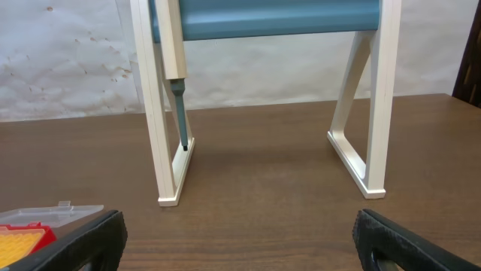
Tell me the sideways offset of the white leg at (170, 170) relative to the end effector. (in inches) No need to be exact. Use signs: + is right. Answer: -4
Camera-to-white leg at (170, 170) range? (in inches) No need to be exact. Answer: 13
